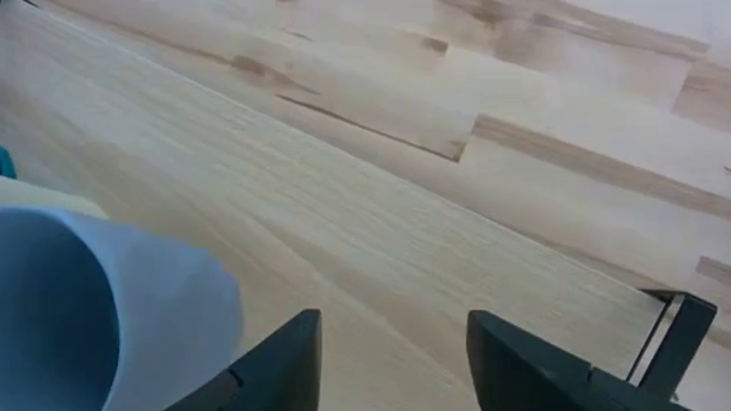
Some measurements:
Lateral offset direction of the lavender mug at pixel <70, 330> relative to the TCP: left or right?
left
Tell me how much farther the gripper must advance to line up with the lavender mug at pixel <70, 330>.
approximately 0.081 m
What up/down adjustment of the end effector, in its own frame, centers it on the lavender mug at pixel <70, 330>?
down: 0.049 m
